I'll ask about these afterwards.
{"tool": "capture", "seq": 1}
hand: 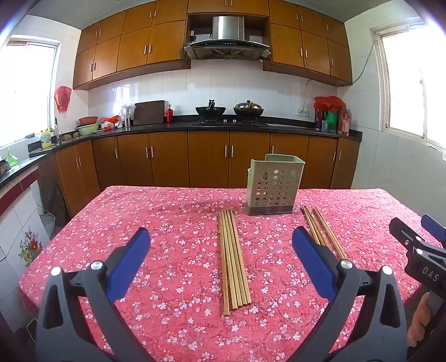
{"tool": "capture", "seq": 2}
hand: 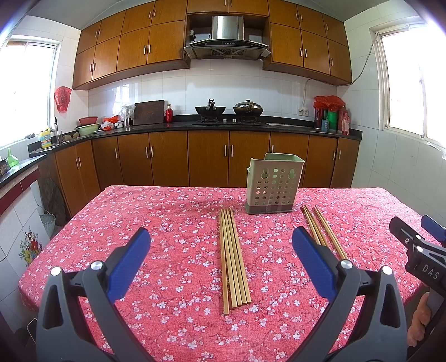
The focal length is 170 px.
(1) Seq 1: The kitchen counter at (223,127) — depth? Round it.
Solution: Roughly 142 centimetres
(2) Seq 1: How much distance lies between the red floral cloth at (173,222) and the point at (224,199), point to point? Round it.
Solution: Roughly 17 centimetres
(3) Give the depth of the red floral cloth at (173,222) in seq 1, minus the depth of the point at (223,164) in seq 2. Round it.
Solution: -118 centimetres
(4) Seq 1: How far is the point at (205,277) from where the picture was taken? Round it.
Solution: Roughly 24 centimetres
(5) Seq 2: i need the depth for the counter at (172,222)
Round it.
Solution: Roughly 37 centimetres
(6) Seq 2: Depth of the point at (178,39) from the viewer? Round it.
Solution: Roughly 125 centimetres
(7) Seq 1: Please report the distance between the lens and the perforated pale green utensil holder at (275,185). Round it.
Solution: Roughly 38 centimetres
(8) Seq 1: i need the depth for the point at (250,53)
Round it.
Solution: Roughly 143 centimetres
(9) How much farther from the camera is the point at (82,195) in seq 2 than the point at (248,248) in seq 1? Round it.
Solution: 102 centimetres
